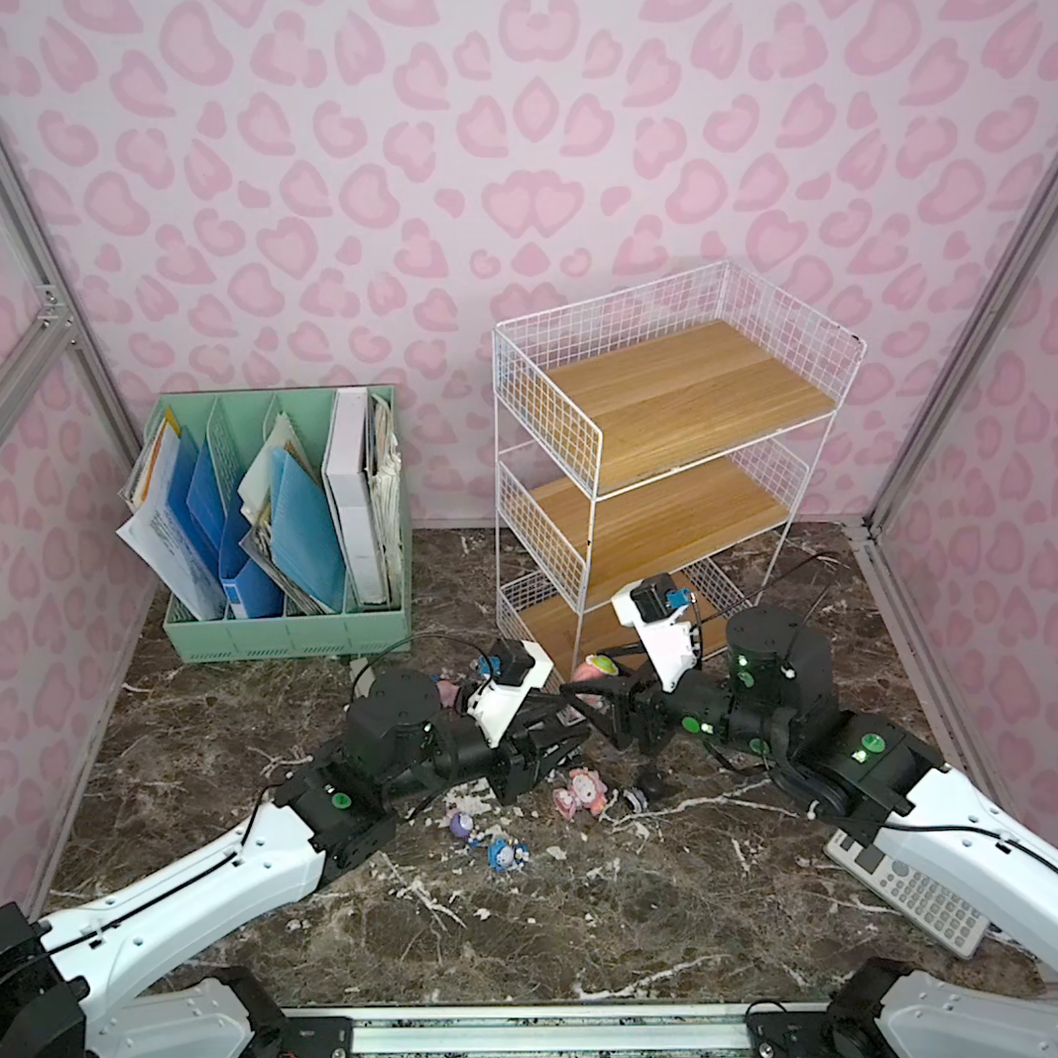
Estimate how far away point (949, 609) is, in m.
1.105
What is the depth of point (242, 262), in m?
0.939
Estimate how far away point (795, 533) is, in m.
1.222
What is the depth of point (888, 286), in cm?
96.7
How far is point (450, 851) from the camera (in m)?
0.890
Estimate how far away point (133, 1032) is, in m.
0.522
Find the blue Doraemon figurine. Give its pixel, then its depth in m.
(504, 856), 0.859 m
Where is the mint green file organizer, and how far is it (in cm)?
(307, 634), 103.1 cm
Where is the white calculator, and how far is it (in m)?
(902, 907), 0.820 m
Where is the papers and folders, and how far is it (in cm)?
(295, 536), 95.7 cm
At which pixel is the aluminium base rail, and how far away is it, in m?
(305, 1055), 0.747 m
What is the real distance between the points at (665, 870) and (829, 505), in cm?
70.9
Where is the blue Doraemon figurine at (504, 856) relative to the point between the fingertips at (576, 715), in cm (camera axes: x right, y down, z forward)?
-6.6, 18.8, 14.6
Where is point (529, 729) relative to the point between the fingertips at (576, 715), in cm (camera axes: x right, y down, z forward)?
-5.0, 0.1, -6.5
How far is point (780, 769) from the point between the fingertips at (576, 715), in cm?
21.1
